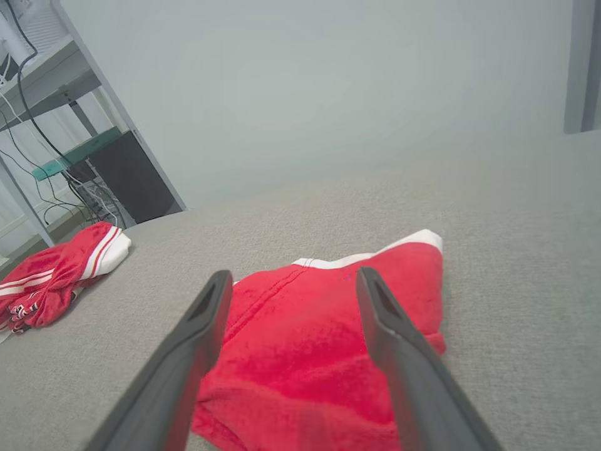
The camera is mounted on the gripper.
Input: If you measured from the camera, would the surface at (139, 202) or the surface at (313, 118) be closer? Reply in plain English.
Output: Between the surface at (139, 202) and the surface at (313, 118), the one more in the foreground is the surface at (313, 118).
Input: Find the depth of the surface at (327, 223). Reply in plain English.
Output: The distance between the lens and the surface at (327, 223) is 0.337m.
Input: What's the depth of the surface at (449, 327) in this frame? Reply in plain English.
Output: The surface at (449, 327) lies at roughly 0.186m from the camera.
